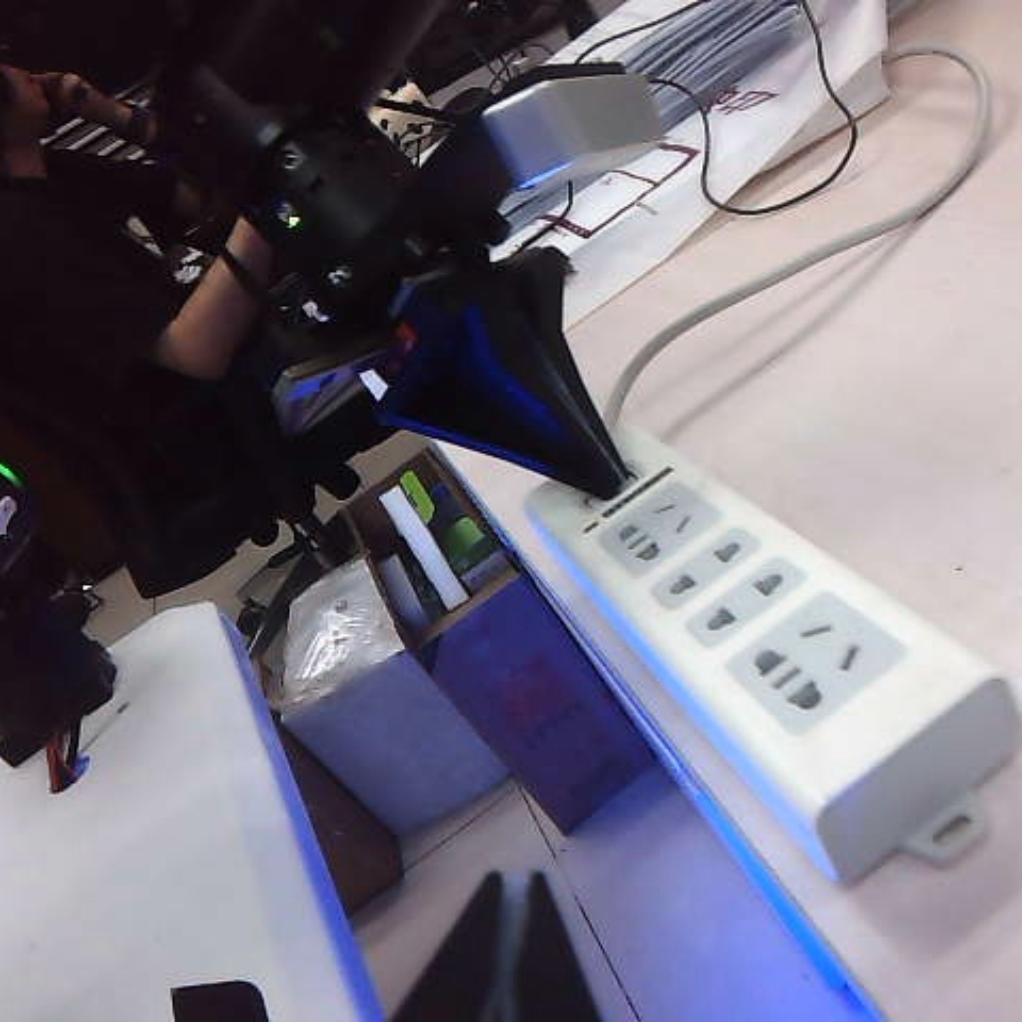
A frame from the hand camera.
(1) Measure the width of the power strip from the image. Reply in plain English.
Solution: About 5.5 centimeters, judging by the image.
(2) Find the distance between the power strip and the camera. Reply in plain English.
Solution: Somewhere near 21.3 centimeters.
